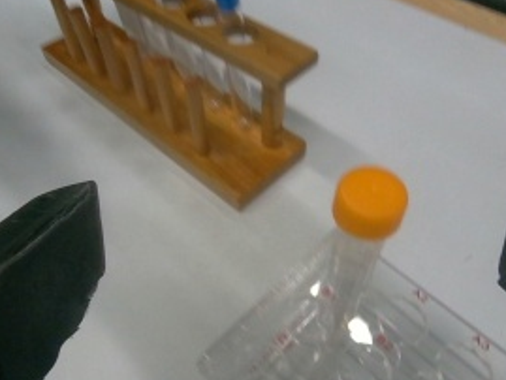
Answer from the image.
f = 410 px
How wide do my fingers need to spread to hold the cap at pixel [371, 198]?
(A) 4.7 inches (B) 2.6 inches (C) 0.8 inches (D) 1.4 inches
C

